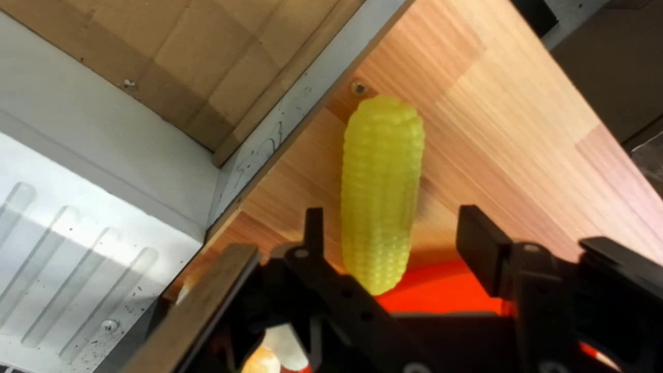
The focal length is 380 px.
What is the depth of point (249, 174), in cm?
18.6
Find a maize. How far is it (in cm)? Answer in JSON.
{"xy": [383, 191], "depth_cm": 14.4}
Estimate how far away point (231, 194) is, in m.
0.191
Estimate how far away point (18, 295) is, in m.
0.178
